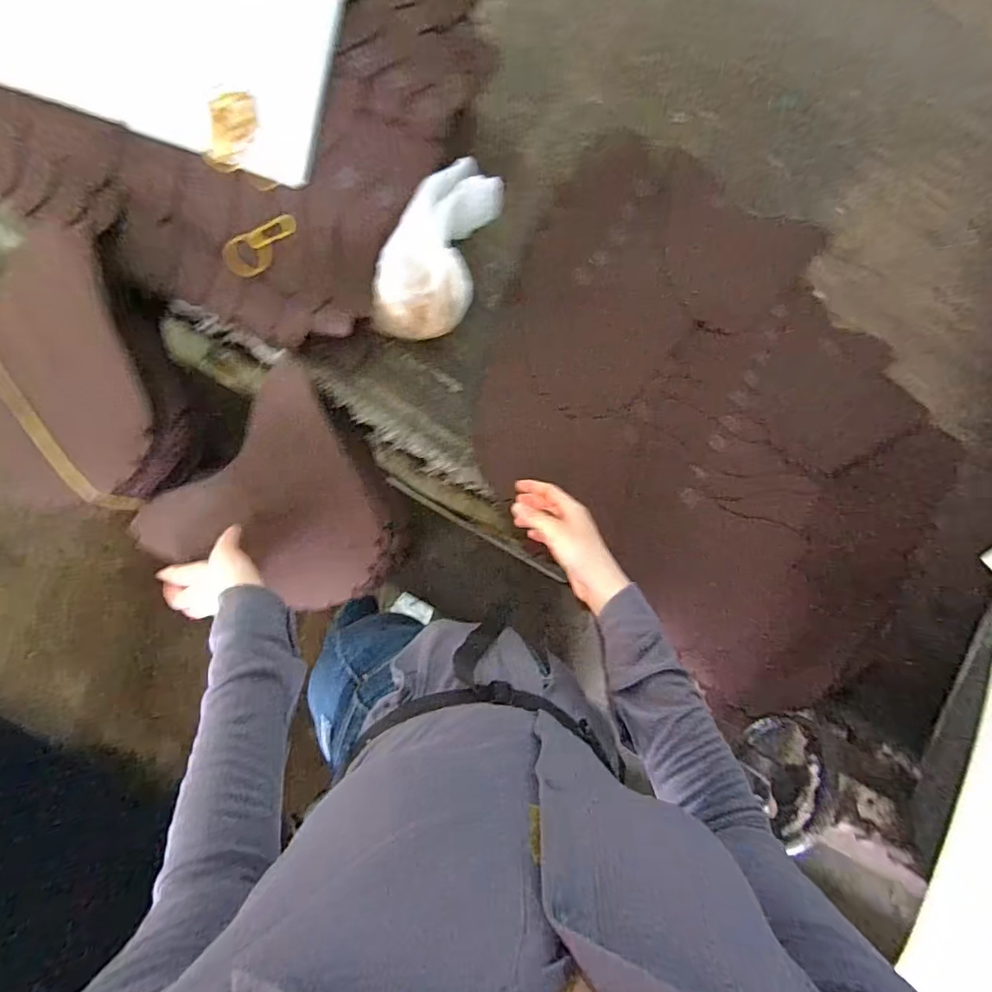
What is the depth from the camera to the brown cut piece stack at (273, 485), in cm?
58.1
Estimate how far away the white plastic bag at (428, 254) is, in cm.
63.2
